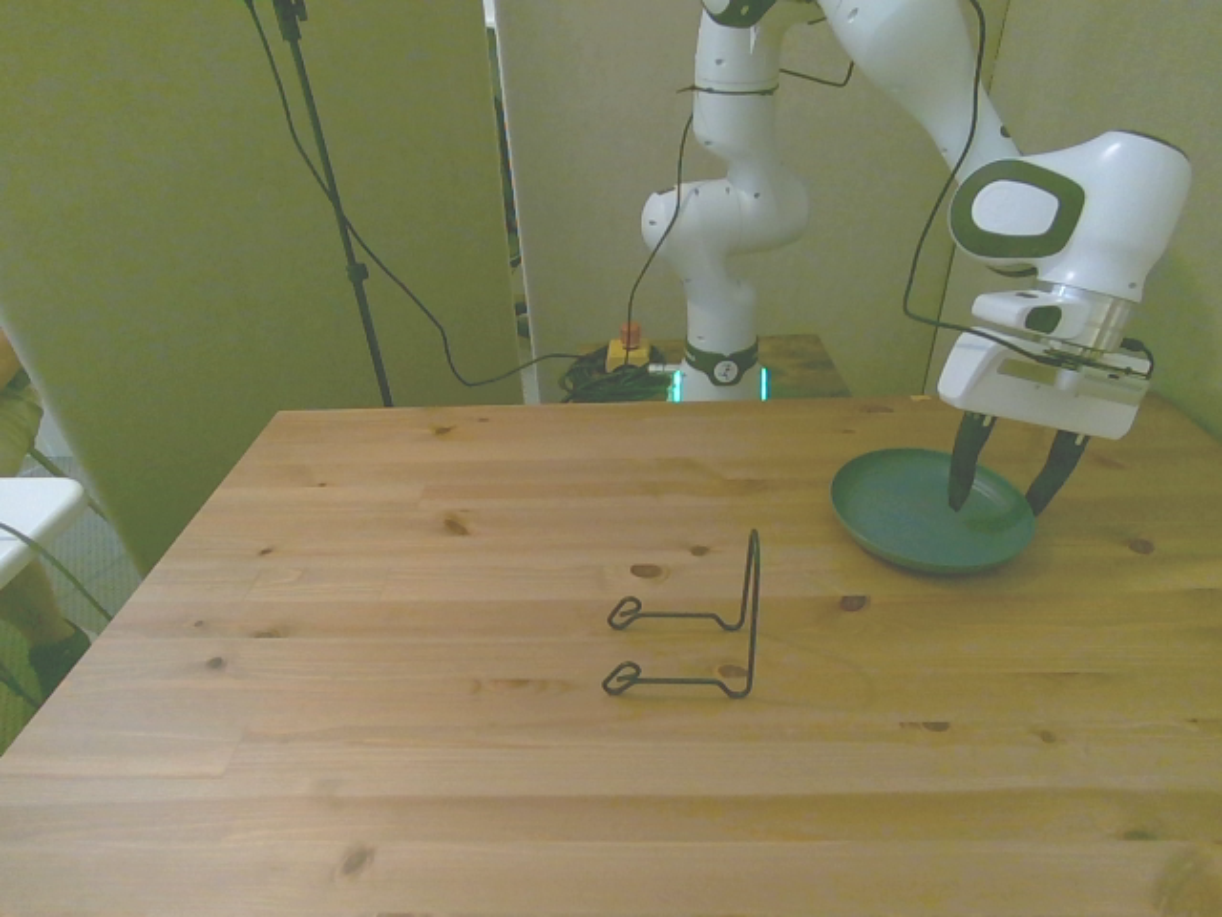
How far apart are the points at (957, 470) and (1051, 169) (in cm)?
27.6
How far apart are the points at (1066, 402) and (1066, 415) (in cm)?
1.3
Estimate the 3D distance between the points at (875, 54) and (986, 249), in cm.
22.3
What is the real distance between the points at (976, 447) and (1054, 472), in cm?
9.4
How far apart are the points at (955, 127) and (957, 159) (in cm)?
3.2
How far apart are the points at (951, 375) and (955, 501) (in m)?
0.127
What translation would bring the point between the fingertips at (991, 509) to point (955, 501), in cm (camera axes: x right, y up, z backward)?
-4.5, 0.9, 1.9
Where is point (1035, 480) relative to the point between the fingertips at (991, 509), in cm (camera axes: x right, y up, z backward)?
4.5, 2.8, -0.3
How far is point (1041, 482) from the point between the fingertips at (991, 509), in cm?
5.4
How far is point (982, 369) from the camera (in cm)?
65.7
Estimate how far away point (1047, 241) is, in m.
0.639
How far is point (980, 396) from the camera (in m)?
0.670
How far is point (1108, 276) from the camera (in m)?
0.627
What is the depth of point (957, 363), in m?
0.672
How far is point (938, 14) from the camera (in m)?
0.689
